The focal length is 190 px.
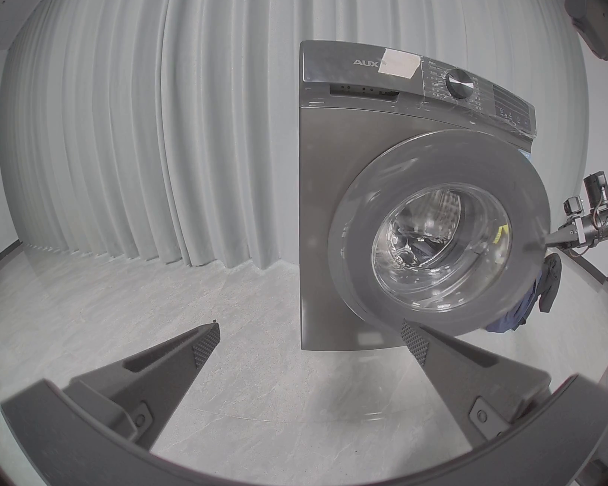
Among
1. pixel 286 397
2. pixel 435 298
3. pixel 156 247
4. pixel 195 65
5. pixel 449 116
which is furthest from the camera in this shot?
pixel 156 247

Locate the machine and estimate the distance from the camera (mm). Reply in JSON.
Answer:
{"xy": [336, 203], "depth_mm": 364}

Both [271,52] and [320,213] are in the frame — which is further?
[271,52]

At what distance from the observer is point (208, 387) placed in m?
0.508

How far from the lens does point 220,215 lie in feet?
2.995

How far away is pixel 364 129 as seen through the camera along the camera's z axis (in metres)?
0.293

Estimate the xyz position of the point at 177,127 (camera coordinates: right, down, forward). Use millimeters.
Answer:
(-581, -516, 694)

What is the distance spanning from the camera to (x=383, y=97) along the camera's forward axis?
261mm

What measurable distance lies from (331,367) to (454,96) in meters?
0.794

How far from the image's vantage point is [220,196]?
0.870 meters

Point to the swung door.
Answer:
[434, 241]

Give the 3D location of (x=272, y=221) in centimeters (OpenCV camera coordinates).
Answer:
(-16.1, -10.9, 97.5)

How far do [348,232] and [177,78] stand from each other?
0.992 meters

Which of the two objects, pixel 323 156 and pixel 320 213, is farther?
pixel 320 213

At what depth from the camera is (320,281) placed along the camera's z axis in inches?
18.19

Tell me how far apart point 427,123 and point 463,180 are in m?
0.136

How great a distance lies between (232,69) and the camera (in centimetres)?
60.1

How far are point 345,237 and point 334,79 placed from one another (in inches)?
11.07

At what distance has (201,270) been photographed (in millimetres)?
1034
